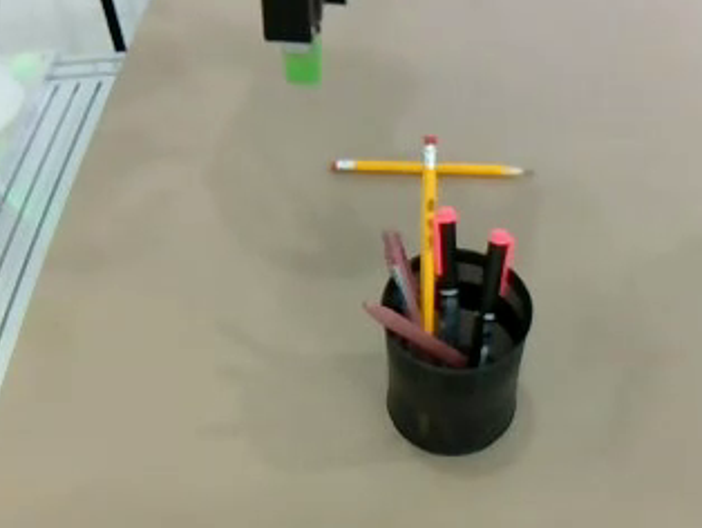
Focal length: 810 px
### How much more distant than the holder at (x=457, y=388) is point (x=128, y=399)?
That's about 3.9 inches.

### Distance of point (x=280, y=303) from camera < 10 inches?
No

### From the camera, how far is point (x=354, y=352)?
I'd estimate 21.2 inches.

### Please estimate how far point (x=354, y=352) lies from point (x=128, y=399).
Around 6.1 inches.

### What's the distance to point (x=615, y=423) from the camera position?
It's about 19.2 inches away.

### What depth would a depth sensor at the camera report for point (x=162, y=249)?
Somewhere near 24.0 inches.

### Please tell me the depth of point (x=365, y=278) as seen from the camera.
22.7 inches.

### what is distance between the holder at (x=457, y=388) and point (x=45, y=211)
I get 22.9 inches.

